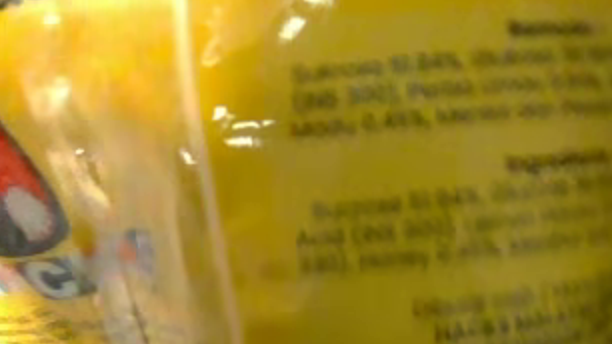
<question>Depth reading at point (11,31)? [centimetres]</question>
<answer>~5.9 cm</answer>
<question>I want to know how far point (97,73) is from point (119,309). [centimetres]</question>
<answer>~2.4 cm</answer>
<question>does point (207,61) exceed 2 cm in distance from the camera</question>
<answer>Yes</answer>
<question>If I'm looking through this camera, how far away is point (115,225)? [centimetres]</question>
<answer>~6.3 cm</answer>
<question>What is the distance between point (207,61) and point (115,225), measured point to point? [centimetres]</question>
<answer>~1.9 cm</answer>
<question>Straight-line distance, point (47,279) to point (11,31)? [centimetres]</question>
<answer>~2.5 cm</answer>
